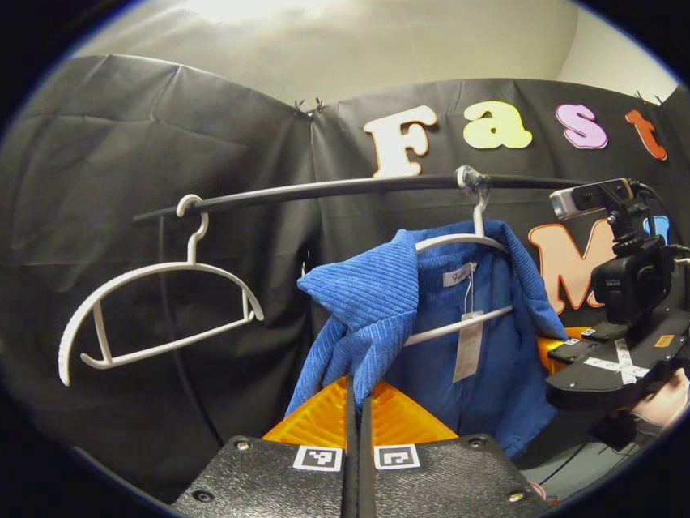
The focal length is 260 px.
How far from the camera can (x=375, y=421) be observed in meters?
0.088

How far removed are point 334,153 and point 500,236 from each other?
2.671 ft

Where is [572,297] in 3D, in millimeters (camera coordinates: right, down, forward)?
(629, 120, 504)

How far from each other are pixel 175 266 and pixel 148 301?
34.1 centimetres

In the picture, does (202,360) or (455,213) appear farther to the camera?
(455,213)

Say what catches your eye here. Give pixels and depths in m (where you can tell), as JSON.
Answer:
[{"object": "blue corduroy jacket", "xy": [465, 344]}, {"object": "white hanger", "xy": [479, 234]}, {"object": "dark rail", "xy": [359, 186], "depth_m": 0.250}]

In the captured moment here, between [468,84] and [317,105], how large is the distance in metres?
0.672

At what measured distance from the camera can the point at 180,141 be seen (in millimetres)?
504

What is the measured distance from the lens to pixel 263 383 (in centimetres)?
66.8

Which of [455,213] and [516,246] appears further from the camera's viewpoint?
[455,213]

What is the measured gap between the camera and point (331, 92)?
99.6cm

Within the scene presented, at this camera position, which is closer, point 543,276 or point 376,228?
point 543,276

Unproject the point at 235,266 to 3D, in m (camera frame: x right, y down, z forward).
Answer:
(-0.302, 0.022, 0.665)

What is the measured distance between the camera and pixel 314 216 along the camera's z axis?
2.897ft

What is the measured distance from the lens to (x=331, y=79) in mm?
1003

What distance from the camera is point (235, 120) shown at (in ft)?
2.144

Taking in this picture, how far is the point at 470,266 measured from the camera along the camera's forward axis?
0.254m

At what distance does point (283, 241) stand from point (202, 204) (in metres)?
0.553
